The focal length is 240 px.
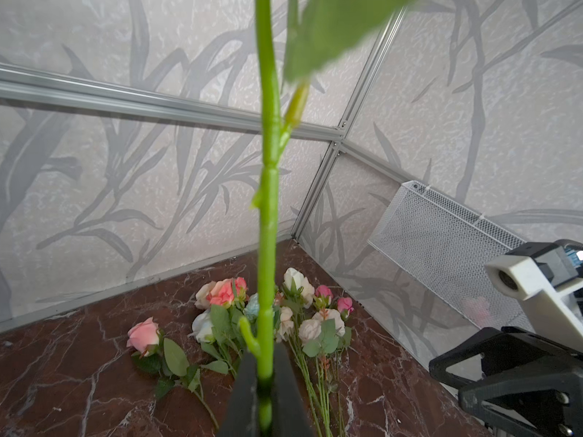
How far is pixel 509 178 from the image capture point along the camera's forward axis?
608 mm

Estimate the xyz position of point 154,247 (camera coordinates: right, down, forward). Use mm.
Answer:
(-328, 66, 554)

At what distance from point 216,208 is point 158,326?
290 millimetres

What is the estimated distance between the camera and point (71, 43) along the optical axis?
0.28 m

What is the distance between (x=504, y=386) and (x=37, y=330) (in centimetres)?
64.4

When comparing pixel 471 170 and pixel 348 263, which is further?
pixel 348 263

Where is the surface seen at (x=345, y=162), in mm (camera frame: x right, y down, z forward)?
(177, -173, 843)

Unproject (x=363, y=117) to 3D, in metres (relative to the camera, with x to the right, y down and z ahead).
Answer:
(0.220, -0.293, 0.789)

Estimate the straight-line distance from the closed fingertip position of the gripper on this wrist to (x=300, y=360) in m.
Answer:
0.50

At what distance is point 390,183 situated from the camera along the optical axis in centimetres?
76.9

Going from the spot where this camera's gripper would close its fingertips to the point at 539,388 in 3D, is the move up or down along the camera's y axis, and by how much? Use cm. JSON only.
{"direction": "down", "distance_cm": 6.8}

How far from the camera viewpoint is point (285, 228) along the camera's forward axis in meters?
0.95

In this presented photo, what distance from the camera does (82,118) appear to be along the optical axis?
0.33 metres

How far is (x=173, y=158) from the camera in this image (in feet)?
1.55

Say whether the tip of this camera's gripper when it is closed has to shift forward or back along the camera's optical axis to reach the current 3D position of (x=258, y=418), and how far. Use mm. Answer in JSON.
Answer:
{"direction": "back", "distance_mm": 29}

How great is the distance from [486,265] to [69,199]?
1.897 feet

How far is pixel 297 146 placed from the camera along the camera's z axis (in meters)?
0.73

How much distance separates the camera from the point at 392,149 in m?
0.75

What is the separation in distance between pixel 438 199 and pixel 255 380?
708 mm

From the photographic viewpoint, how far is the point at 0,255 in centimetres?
34.5

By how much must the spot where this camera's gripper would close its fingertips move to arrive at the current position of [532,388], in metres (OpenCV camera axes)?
(0.190, 0.069, 0.111)

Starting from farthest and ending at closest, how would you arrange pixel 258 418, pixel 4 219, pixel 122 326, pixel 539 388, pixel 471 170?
pixel 471 170, pixel 122 326, pixel 4 219, pixel 539 388, pixel 258 418

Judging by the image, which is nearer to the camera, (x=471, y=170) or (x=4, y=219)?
(x=4, y=219)

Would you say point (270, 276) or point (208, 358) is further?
point (208, 358)

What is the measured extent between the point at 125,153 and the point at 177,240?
24.7 cm

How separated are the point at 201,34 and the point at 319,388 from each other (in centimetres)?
64.2

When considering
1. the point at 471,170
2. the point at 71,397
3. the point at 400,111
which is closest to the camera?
the point at 71,397
